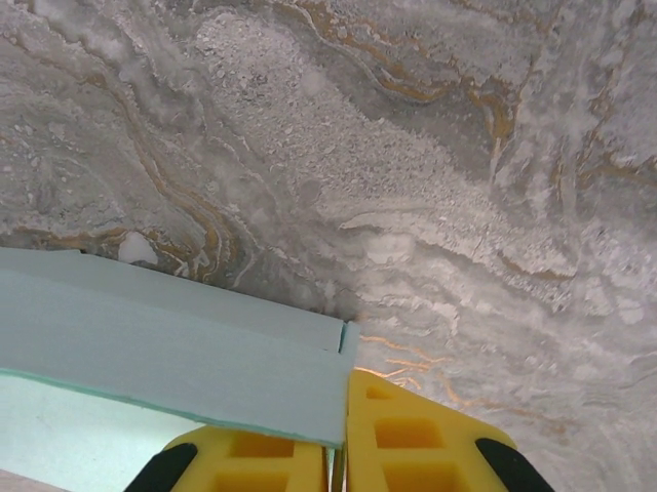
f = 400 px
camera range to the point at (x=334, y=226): 20.6 centimetres
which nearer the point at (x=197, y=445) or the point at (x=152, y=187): the point at (x=197, y=445)
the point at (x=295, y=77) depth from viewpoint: 20.3 centimetres
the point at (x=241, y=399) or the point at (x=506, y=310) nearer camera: the point at (x=241, y=399)
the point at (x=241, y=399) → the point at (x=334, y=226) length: 13.6 centimetres
